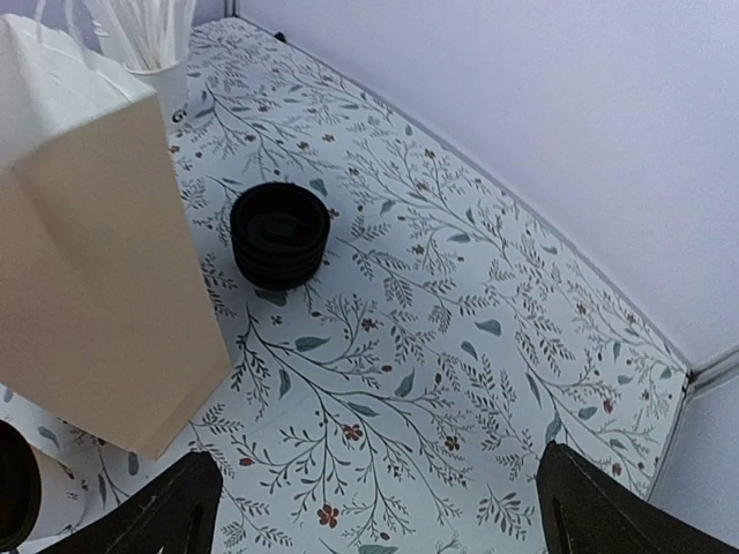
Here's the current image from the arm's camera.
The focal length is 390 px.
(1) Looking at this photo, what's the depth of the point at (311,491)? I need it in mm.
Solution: 282
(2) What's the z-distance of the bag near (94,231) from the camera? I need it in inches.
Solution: 4.7
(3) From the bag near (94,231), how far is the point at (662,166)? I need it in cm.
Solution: 53.0
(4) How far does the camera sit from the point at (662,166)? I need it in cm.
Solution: 37.2
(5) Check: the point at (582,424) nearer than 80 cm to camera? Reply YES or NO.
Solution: YES
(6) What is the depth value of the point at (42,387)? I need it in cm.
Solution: 12.4
